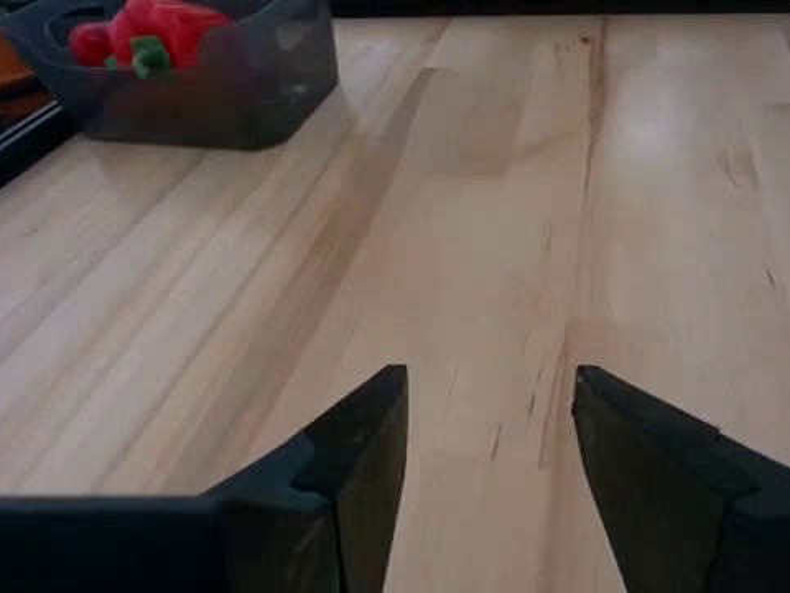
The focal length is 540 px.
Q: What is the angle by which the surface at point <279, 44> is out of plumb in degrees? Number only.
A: 5
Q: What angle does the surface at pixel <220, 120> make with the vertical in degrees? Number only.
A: 1
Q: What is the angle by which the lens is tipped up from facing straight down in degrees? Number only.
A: 46
